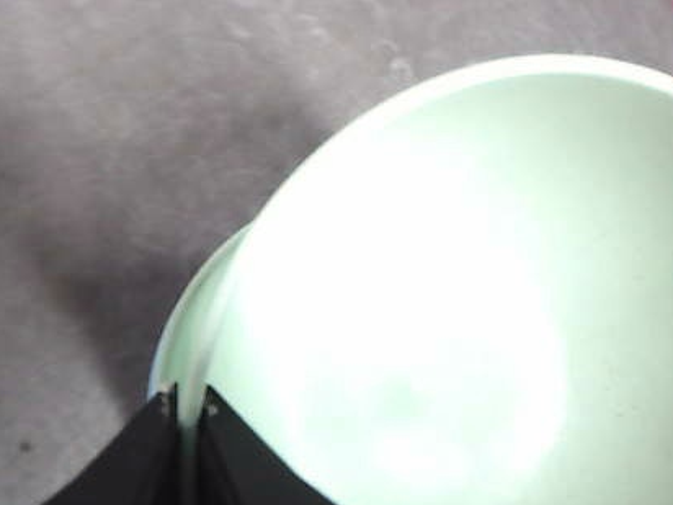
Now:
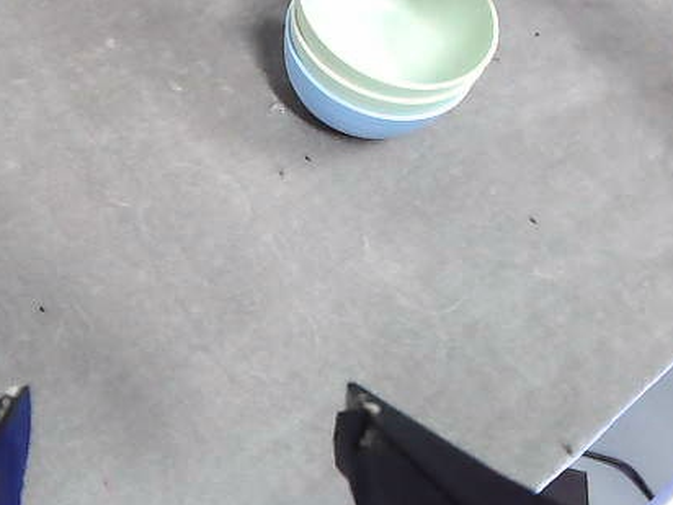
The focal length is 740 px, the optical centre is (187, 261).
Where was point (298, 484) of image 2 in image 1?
out of view
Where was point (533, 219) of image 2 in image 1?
out of view
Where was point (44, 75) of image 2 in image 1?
[23, 13]
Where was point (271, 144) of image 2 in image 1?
hidden
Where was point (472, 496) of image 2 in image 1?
on the gripper
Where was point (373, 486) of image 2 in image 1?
on the gripper
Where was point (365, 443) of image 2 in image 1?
on the gripper
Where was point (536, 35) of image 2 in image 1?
out of view
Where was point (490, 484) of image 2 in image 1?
on the gripper
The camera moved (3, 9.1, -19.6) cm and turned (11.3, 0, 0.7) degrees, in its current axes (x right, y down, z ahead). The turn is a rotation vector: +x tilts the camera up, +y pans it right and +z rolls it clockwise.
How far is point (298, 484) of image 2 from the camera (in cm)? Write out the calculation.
In image 1: out of view, so can't triangulate
Estimated depth ≈ 42.2 cm
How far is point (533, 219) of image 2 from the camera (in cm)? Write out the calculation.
In image 1: out of view, so can't triangulate
Estimated depth ≈ 53.3 cm
